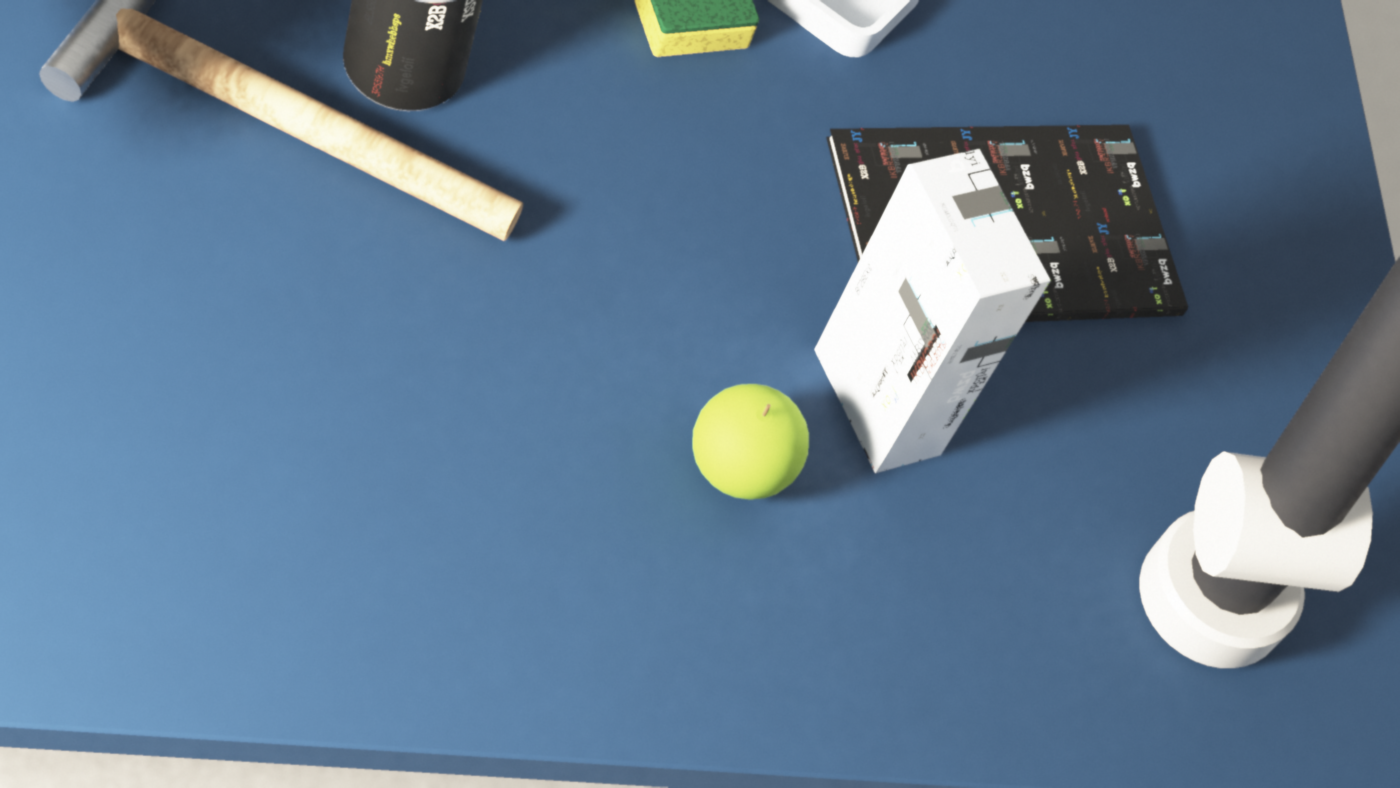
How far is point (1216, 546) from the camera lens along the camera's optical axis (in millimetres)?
1345

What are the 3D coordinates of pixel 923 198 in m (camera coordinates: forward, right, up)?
(1.302, 0.117, 0.102)

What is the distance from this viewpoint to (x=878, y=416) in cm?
140.8

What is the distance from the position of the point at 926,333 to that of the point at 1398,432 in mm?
249

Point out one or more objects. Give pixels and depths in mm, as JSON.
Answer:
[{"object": "hammer", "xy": [269, 107], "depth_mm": 1438}]

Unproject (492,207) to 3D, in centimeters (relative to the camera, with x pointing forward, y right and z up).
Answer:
(143.4, -12.0, 10.8)

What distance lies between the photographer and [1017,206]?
1.543 m

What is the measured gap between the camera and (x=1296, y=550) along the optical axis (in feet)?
4.346

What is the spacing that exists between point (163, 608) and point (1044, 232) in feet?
1.936

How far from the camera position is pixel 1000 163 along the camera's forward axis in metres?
1.558

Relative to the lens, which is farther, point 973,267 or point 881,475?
point 881,475

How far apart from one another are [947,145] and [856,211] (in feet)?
0.283

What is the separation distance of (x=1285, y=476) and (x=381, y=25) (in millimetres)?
564

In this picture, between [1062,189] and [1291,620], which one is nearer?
[1291,620]

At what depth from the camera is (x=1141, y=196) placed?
5.152 ft

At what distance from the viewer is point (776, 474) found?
136.2cm

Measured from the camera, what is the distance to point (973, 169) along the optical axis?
1316 millimetres

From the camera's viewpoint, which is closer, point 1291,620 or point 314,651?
point 314,651
